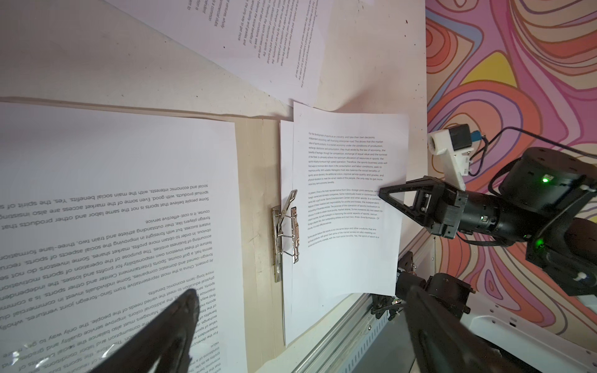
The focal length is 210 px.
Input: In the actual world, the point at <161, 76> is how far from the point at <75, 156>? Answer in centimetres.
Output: They're about 9.0 cm apart.
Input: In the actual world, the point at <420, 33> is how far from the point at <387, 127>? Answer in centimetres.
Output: They're about 37.7 cm apart.
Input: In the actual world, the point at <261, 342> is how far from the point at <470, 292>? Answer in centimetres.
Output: They're about 42.7 cm apart.
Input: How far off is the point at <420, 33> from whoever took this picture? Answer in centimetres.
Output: About 54.1 cm from the camera.
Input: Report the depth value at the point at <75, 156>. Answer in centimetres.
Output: Its depth is about 15.7 cm.
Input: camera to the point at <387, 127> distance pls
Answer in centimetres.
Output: Maybe 34.8 cm.
